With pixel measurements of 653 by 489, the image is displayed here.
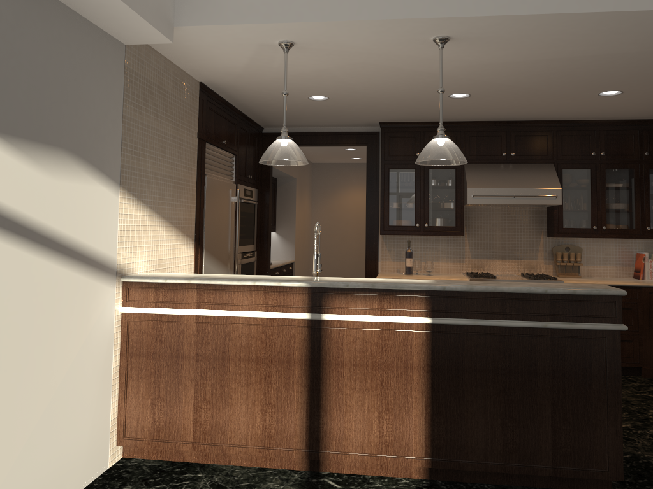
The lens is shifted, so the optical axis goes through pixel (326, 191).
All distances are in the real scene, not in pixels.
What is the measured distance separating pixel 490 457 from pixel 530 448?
0.22 meters

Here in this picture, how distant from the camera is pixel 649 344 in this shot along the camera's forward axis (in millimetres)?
5467

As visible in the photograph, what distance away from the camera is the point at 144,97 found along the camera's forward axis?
3.66 meters

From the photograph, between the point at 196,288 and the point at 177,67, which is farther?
the point at 177,67

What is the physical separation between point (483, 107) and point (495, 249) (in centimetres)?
174

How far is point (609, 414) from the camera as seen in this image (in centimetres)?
298

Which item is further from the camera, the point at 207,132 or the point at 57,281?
the point at 207,132

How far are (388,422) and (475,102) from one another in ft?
10.4

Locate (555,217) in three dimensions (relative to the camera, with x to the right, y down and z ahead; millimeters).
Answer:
(2421, 276, 5962)

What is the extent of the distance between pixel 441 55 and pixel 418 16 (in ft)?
1.30

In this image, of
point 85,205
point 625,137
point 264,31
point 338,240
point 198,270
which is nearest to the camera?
point 85,205

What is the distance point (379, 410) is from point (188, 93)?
8.96 ft

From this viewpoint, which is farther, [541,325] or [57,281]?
[541,325]

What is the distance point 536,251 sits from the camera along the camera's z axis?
6248mm

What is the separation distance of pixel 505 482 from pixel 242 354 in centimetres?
162

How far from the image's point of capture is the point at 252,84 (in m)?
4.70

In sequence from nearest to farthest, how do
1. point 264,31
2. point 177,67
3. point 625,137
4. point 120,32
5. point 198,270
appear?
point 120,32
point 264,31
point 177,67
point 198,270
point 625,137

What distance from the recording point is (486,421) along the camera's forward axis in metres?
3.07

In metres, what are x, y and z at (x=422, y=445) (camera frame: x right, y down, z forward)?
(0.53, 1.40, 3.10)

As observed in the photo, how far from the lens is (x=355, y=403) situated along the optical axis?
3.17 m

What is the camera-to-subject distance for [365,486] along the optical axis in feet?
10.0

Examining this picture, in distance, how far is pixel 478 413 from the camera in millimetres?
3074

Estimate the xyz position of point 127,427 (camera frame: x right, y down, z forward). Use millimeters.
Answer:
(-1179, 1399, 3330)
